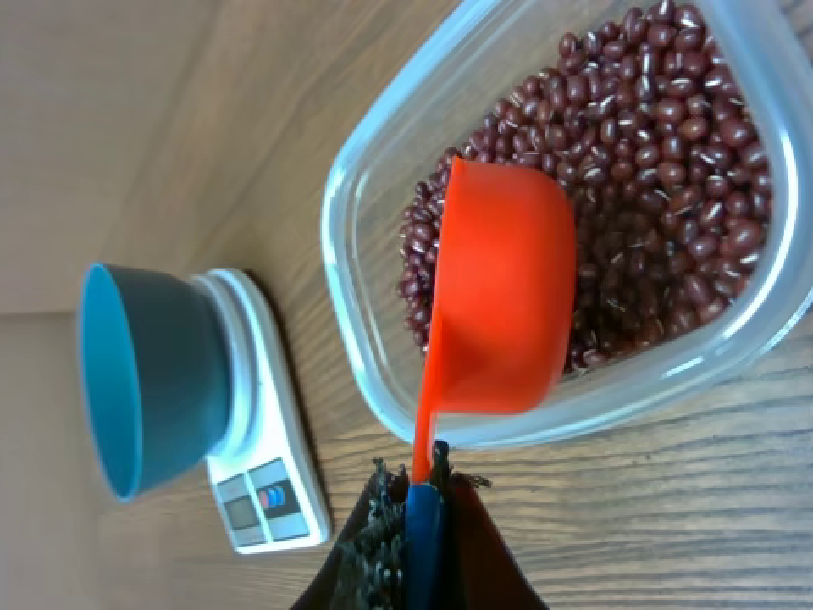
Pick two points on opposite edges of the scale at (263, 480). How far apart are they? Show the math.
True size ≈ 20.9 cm
Edges: (207, 273), (282, 549)
Apparent size = √((282 - 207)² + (549 - 273)²) = 286 px
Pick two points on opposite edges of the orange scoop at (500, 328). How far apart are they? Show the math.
True size ≈ 2.9 cm
Edges: (432, 320), (569, 337)
Apparent size = √((569 - 432)² + (337 - 320)²) = 138 px
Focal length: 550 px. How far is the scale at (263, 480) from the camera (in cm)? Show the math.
Distance = focal length × true size / apparent size = 550 × 20.9 / 286 = 40.2 cm
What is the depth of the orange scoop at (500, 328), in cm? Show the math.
Distance = focal length × true size / apparent size = 550 × 2.9 / 138 = 11.6 cm
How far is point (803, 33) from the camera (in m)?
0.158
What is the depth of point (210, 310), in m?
0.384
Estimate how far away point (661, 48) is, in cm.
14.5
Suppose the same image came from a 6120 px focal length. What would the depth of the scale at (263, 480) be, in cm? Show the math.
Distance = focal length × true size / apparent size = 6120 × 20.9 / 286 = 447.2 cm
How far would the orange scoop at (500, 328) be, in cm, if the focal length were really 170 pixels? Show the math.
Distance = focal length × true size / apparent size = 170 × 2.9 / 138 = 3.6 cm
